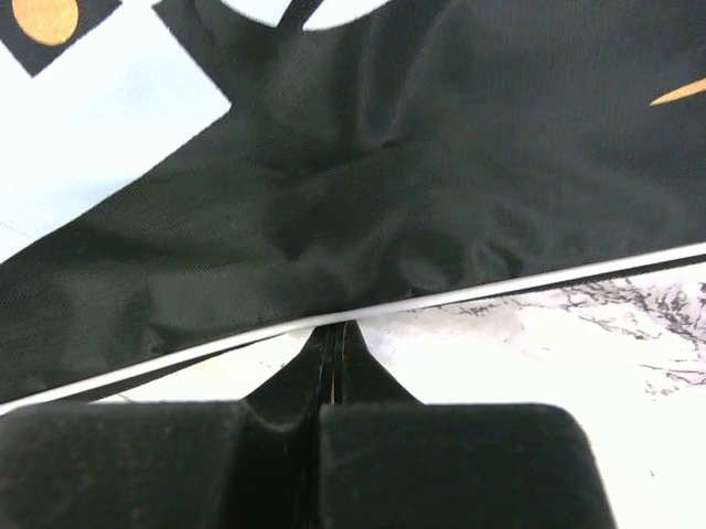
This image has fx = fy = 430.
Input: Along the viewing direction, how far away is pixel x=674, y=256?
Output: About 13.2 cm from the camera.
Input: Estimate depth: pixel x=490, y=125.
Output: Approximately 11.7 cm.
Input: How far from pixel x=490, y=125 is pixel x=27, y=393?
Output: Looks like 17.2 cm.
